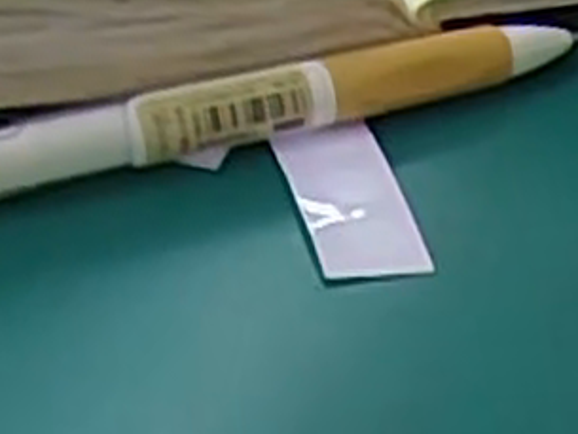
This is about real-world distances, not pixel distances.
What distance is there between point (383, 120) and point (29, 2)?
66mm

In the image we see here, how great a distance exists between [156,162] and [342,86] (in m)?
0.036

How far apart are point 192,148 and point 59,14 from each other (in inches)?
1.19

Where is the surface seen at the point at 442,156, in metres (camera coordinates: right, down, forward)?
(0.028, -0.011, 0.277)

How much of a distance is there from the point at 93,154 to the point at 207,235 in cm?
2.6

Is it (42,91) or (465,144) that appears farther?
(465,144)

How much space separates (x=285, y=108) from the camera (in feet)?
0.849

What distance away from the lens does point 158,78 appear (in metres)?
0.259

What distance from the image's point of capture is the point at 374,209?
0.821 feet

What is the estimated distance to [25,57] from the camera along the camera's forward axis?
0.810 ft

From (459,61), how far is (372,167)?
1.09 inches

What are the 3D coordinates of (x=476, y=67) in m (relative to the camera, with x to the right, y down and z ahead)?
(0.034, -0.027, 0.276)

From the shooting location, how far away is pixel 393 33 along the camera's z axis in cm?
28.0

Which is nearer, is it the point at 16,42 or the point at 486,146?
the point at 16,42

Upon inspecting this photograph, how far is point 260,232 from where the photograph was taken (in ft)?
0.871

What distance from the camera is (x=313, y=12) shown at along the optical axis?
0.879 ft

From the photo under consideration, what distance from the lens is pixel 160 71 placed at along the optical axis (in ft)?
0.846

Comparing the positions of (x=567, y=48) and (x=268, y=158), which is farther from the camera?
(x=567, y=48)

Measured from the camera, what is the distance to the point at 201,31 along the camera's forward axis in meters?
0.259

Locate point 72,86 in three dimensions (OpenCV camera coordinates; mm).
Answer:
(-35, -21, 252)

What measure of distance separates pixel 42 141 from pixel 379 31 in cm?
6.8
